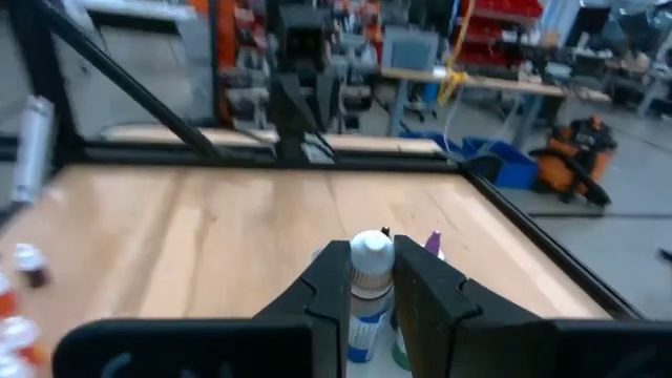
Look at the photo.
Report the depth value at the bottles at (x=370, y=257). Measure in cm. Somewhere near 9.9 centimetres.
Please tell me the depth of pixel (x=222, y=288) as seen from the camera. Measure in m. I'd say 0.374 metres.
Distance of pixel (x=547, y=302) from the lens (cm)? Pixel (x=547, y=302) sits about 42.2 centimetres away.
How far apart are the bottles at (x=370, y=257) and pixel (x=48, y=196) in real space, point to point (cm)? Roughly 55.5 centimetres in a straight line.
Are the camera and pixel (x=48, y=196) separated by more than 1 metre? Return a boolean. false
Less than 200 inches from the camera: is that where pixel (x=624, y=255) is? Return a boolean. true
